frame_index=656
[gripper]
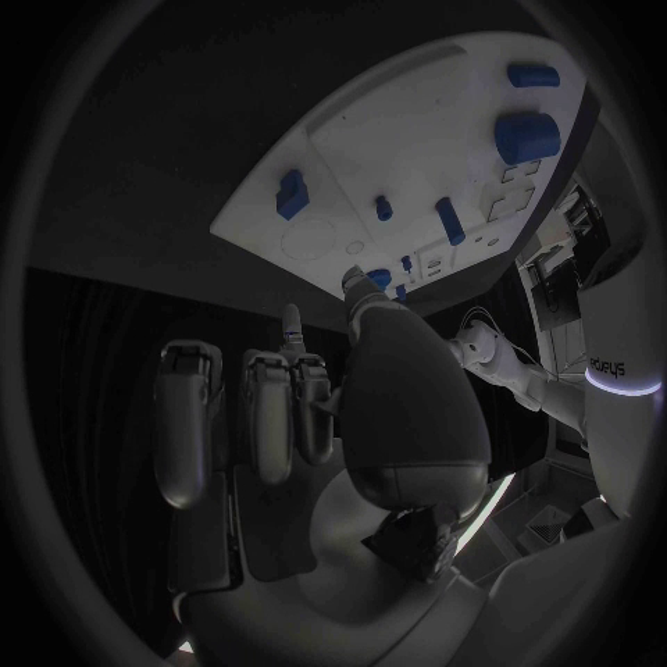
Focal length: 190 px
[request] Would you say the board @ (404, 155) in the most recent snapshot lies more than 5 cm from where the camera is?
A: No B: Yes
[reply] B: Yes
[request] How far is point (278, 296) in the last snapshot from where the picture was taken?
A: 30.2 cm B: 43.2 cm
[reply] A: 30.2 cm
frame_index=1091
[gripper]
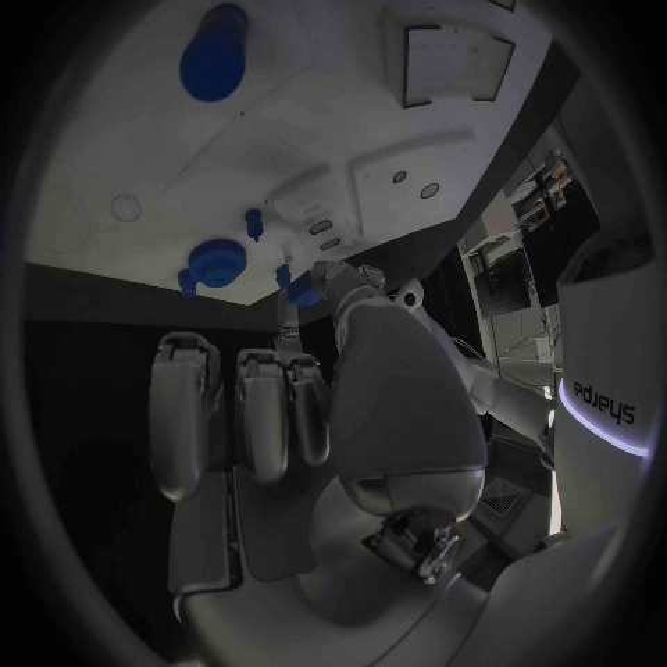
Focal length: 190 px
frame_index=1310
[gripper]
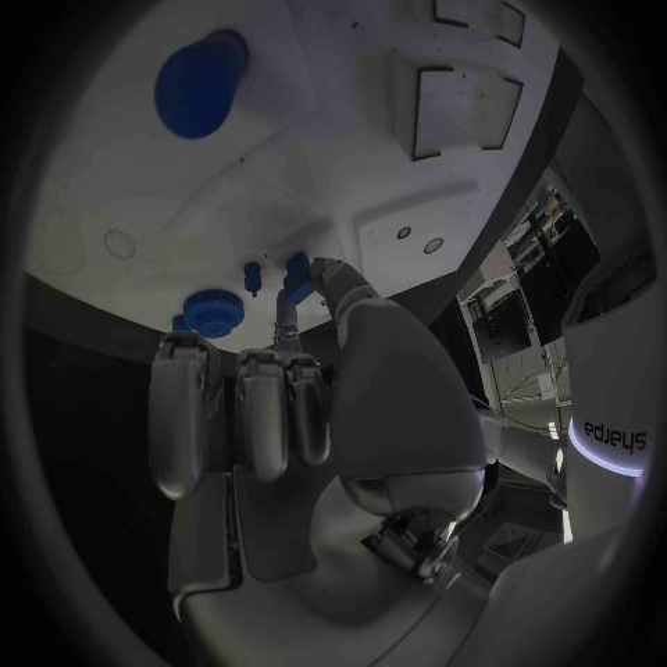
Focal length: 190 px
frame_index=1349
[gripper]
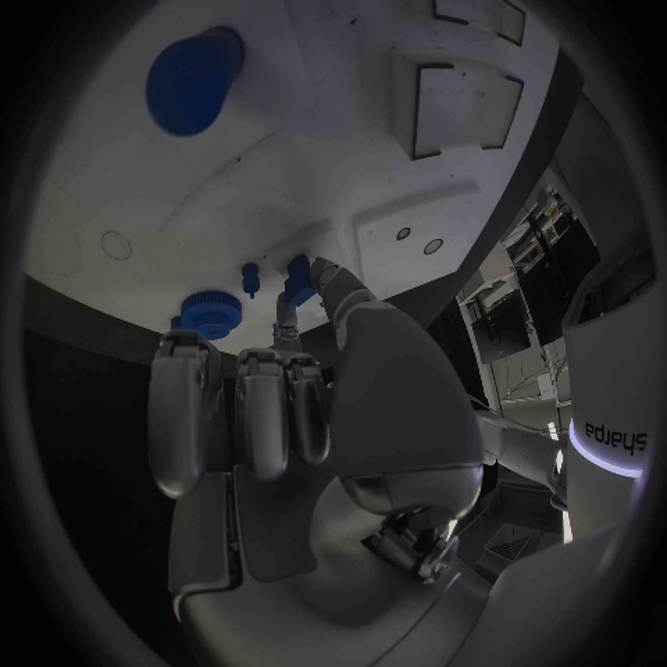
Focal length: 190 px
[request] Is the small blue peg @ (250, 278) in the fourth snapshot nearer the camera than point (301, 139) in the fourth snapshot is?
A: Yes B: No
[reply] B: No
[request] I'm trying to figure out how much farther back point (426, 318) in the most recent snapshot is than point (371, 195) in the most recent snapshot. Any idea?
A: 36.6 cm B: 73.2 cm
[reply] A: 36.6 cm
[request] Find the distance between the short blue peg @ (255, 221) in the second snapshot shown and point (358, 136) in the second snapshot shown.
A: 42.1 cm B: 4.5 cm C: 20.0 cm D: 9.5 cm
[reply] D: 9.5 cm
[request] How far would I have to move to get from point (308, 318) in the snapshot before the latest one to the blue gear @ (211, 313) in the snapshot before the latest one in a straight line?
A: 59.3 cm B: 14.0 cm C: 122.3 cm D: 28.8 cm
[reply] B: 14.0 cm
